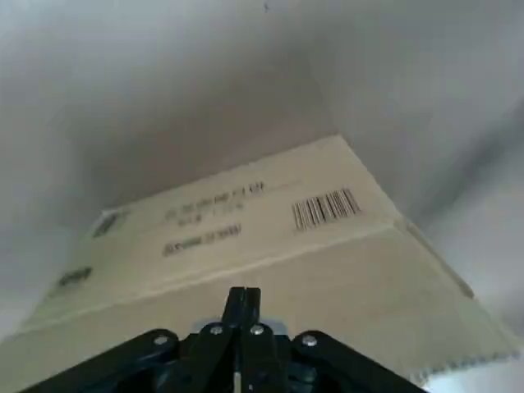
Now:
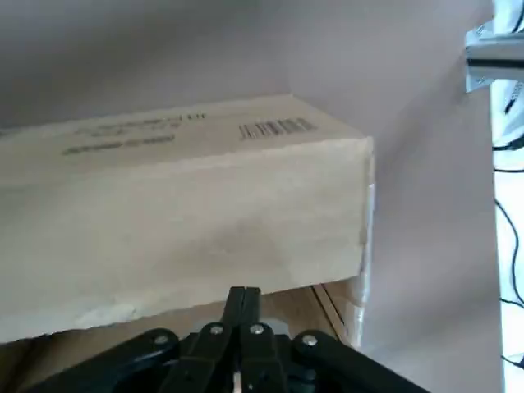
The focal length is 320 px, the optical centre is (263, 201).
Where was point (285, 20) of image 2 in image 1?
[350, 69]
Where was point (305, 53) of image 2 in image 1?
[369, 96]
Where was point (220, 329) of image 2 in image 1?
on the gripper
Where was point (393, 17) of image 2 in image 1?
[462, 50]
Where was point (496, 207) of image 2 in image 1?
out of view
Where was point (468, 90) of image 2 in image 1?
out of view
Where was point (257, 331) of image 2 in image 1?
on the gripper
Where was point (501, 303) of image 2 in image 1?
out of view
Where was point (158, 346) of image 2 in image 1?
on the gripper
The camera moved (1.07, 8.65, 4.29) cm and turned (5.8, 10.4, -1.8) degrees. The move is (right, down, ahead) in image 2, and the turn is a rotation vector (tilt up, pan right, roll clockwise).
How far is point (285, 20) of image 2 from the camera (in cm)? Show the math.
Same point in image 1: (350, 69)
Lens distortion: small
Corrected for the turn = (350, 69) rotated by (-5.8, -10.4, 1.8) degrees = (291, 111)
Shift in y = 111 - 20 = 91 px
Pixels from centre = 111 - 201 = -90 px
Depth = (focal length * move down - pixels from centre * move ahead) / shift = (320 * 8.65 - (-90) * 4.29) / 91 = (2768 - (-386.1)) / 91 = 3154.1 / 91 = 34.7 cm
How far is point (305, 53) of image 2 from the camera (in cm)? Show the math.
Same point in image 1: (369, 96)
Lens distortion: small
Corrected for the turn = (369, 96) rotated by (-5.8, -10.4, 1.8) degrees = (308, 137)
Shift in y = 137 - 53 = 84 px
Pixels from centre = 137 - 201 = -64 px
Depth = (focal length * move down - pixels from centre * move ahead) / shift = (320 * 8.65 - (-64) * 4.29) / 84 = (2768 - (-274.56)) / 84 = 3042.56 / 84 = 36.2 cm
